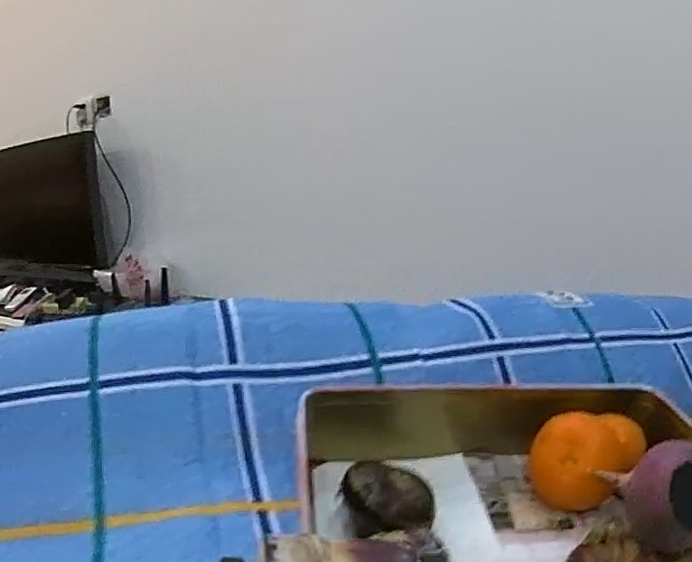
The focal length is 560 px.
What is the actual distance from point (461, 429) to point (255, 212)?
128.2 cm

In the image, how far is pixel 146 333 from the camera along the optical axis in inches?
11.82

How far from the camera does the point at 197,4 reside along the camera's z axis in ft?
4.63

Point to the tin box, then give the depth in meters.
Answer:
[482, 403], 0.271 meters

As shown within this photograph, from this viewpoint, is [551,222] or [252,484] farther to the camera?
[551,222]

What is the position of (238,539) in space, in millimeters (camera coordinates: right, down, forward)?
(-48, 112, 219)

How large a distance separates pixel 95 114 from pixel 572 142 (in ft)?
4.56

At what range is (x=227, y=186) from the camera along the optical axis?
1511mm

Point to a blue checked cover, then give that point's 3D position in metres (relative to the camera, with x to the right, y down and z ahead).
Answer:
[4,448], at (-0.181, 0.077, 0.241)

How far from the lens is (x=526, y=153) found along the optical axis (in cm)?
116.9

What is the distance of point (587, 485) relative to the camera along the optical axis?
22.2 cm

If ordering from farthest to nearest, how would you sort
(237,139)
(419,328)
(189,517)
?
(237,139)
(419,328)
(189,517)

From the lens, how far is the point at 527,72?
1.12 m

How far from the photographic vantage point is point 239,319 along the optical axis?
31.5cm

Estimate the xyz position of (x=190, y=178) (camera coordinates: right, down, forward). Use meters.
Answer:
(-0.442, -0.314, 1.555)

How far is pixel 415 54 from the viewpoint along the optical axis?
121.6 cm

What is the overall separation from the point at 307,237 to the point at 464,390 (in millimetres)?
1201

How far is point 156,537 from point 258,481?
6.1 centimetres

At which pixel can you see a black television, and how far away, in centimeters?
[35,204], 166.7 centimeters

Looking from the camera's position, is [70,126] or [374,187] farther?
[70,126]
